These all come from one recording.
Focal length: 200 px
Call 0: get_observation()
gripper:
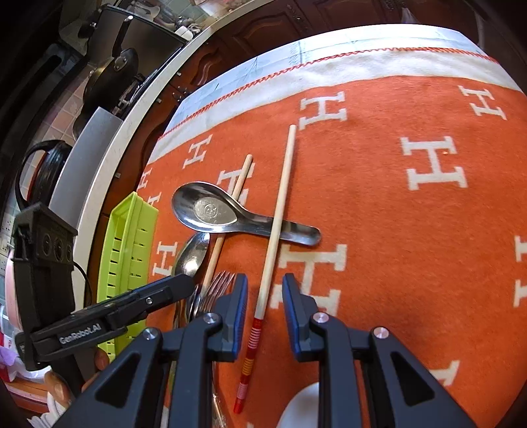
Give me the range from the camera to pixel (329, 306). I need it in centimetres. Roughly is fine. 11 cm
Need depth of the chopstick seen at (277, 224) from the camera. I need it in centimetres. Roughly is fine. 14 cm
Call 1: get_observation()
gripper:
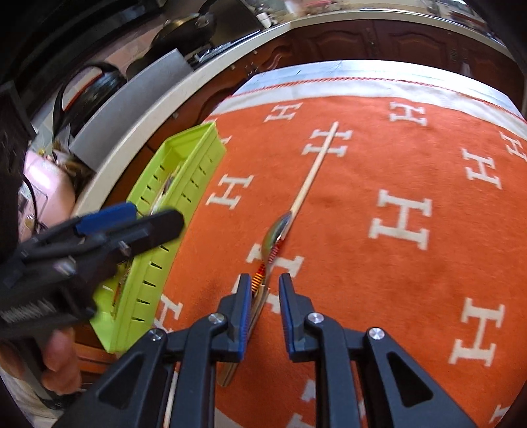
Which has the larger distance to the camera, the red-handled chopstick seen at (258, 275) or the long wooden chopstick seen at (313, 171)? the long wooden chopstick
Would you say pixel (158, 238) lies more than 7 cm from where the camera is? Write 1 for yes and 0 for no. 1
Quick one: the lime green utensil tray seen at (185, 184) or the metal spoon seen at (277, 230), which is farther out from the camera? the lime green utensil tray
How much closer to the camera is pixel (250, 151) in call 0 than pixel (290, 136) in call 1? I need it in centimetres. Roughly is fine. 3 cm
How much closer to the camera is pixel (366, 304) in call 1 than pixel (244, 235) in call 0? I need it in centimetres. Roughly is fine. 5 cm
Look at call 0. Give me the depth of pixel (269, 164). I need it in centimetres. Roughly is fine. 17 cm
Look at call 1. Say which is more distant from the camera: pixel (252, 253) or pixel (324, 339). pixel (252, 253)
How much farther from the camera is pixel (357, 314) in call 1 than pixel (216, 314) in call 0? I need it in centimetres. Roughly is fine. 3 cm
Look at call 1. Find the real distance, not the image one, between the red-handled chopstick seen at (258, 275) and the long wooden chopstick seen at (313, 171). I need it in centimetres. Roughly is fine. 10 cm
